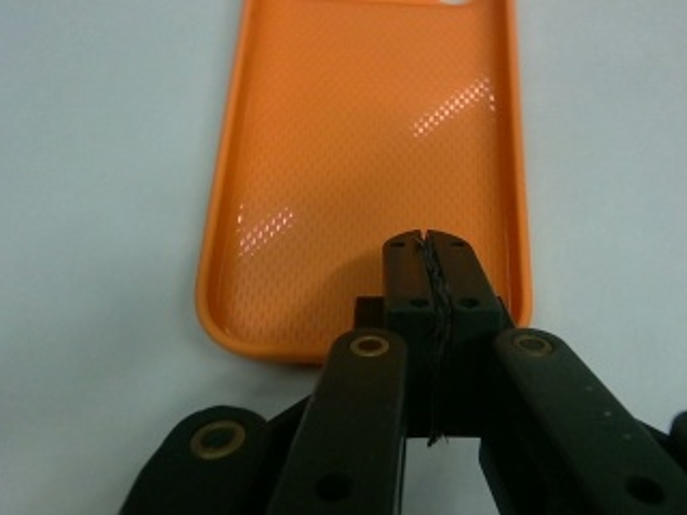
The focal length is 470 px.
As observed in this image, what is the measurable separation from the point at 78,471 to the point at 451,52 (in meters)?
0.142

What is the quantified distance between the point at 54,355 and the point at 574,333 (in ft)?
0.401

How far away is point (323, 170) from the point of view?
124 mm

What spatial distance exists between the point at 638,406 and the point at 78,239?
5.57 inches

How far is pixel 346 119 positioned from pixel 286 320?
5.7 cm

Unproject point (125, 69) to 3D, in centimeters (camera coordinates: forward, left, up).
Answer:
(13.9, 6.2, 5.4)

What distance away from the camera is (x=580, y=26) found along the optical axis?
0.453ft

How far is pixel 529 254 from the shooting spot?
113mm

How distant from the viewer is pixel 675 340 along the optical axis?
10.6 cm

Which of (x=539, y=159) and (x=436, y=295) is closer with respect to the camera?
(x=436, y=295)

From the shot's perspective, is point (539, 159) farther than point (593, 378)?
Yes

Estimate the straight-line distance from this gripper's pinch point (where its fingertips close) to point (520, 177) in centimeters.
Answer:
4.0

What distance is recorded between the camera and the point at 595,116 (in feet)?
0.418

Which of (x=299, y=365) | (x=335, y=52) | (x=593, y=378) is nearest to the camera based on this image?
(x=593, y=378)

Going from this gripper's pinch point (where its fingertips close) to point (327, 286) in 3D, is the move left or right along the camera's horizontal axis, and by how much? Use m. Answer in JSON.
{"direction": "left", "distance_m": 0.022}

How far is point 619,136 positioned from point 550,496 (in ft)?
0.362

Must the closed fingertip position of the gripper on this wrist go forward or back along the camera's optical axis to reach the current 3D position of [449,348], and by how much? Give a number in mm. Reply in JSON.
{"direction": "back", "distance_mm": 40}

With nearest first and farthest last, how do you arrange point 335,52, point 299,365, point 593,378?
point 593,378, point 299,365, point 335,52

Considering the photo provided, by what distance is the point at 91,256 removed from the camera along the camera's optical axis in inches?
4.74

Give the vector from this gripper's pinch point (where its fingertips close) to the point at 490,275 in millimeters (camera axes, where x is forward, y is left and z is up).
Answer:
(1, -18, 3)

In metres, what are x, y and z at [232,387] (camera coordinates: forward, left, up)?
(0.108, 0.025, -0.030)

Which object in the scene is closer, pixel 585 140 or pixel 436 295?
pixel 436 295

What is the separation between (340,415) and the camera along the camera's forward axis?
55 millimetres

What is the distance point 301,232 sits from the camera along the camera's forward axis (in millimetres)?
118

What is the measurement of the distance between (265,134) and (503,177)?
65mm

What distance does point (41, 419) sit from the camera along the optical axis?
0.354 ft

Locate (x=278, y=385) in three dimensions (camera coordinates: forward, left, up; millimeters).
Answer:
(107, 15, -29)
